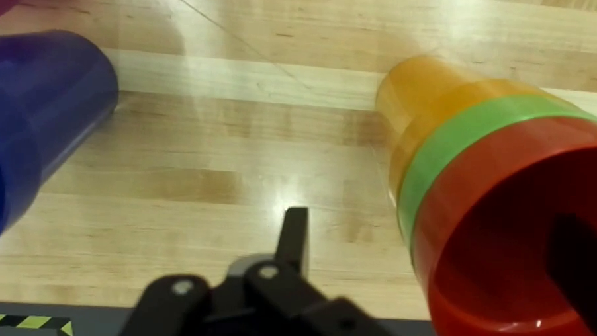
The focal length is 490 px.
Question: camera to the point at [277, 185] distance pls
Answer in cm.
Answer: approx. 34.7cm

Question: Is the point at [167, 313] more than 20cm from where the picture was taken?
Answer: no

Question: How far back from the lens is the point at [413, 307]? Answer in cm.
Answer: approx. 38.1cm

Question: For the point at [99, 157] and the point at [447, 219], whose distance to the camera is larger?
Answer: the point at [99, 157]

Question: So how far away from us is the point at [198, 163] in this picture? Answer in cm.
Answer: approx. 34.3cm

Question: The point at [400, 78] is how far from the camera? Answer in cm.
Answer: approx. 28.2cm

